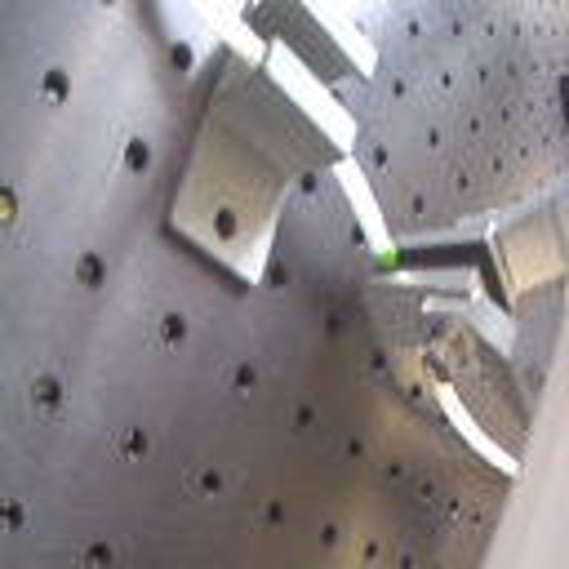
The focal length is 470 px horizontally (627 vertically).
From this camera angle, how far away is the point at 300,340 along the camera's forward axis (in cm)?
14.6

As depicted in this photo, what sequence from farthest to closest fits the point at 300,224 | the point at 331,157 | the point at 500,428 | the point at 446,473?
the point at 500,428 > the point at 446,473 > the point at 300,224 > the point at 331,157

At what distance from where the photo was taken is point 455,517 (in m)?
0.20

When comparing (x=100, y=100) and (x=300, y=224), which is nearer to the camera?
(x=100, y=100)

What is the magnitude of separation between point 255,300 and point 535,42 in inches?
9.24

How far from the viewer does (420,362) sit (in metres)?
0.18

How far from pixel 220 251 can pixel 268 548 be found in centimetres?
7.2

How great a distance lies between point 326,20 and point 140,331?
77mm

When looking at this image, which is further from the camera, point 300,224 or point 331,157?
point 300,224

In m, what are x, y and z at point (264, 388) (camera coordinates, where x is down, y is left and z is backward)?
(0.023, 0.007, -0.138)

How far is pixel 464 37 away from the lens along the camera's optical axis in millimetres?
201

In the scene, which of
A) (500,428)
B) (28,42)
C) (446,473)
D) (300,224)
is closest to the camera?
(28,42)

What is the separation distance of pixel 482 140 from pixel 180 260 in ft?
0.52

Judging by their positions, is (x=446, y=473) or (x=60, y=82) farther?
(x=446, y=473)

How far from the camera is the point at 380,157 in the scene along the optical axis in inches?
6.76

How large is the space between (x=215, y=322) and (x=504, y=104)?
0.18 metres

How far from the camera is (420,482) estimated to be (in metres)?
0.18

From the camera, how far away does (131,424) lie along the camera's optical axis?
0.11m

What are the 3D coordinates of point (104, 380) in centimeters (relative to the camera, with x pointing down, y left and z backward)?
(1.7, 4.6, -11.0)

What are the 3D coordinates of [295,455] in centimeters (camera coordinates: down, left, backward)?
(4.0, -0.2, -14.6)

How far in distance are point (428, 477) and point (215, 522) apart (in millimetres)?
101

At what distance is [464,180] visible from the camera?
20.2cm

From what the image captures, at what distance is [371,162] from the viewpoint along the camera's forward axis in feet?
0.54
